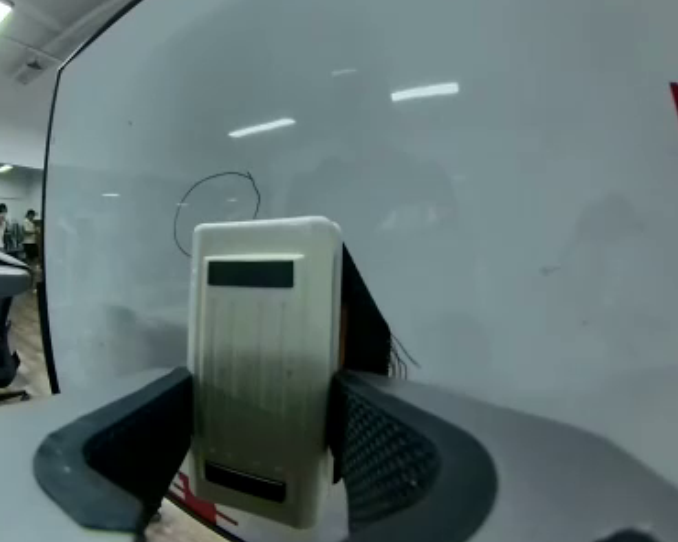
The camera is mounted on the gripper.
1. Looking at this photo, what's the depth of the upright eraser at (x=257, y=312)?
88 mm
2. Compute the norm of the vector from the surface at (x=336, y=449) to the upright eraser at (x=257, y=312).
55 mm
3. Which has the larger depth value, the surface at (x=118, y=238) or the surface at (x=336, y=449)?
The surface at (x=118, y=238)
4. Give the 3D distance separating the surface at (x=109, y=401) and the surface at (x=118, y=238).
388 mm
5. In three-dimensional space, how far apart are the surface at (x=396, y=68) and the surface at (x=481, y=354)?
237 mm
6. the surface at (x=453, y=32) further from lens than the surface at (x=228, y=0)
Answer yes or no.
No
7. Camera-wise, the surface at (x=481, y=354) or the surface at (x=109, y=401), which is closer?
The surface at (x=109, y=401)
